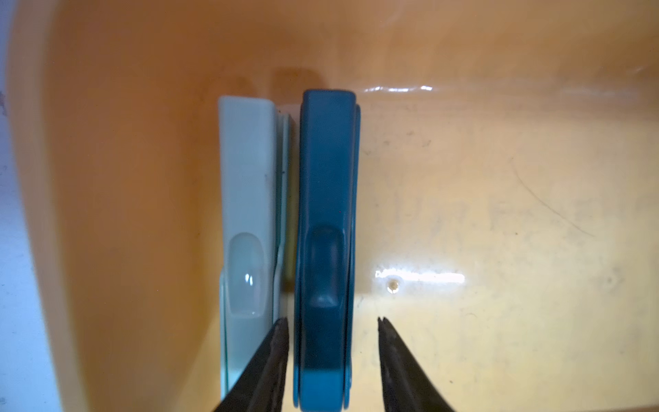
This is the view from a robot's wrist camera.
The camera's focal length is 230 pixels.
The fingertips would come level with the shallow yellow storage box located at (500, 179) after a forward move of five centimetres.
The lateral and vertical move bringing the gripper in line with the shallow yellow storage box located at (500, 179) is nine centimetres right and four centimetres up.
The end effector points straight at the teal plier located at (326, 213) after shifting zero centimetres left and four centimetres up.
